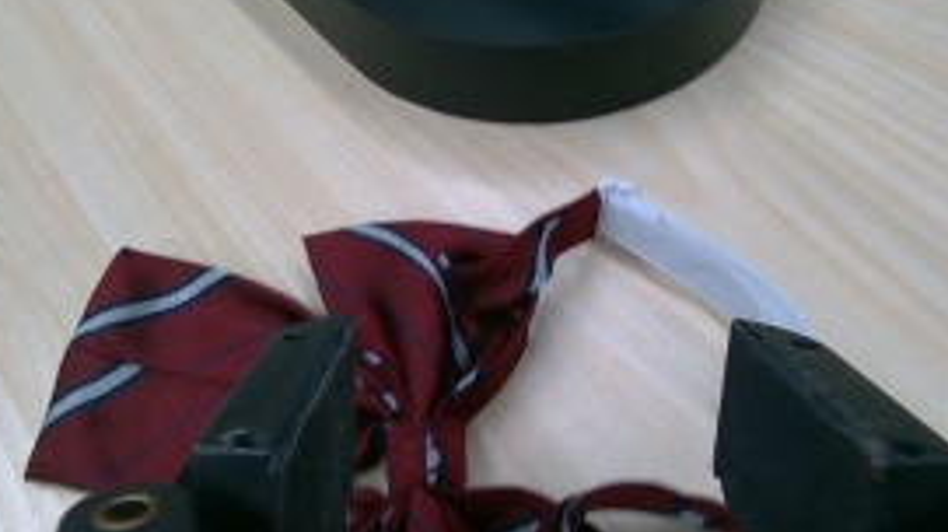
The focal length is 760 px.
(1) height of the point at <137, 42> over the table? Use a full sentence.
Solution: The point at <137, 42> is 0.0 inches above the table.
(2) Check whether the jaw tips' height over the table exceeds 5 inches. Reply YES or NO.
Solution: NO
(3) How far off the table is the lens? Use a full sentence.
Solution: The lens's height over the table is 6.6 inches.
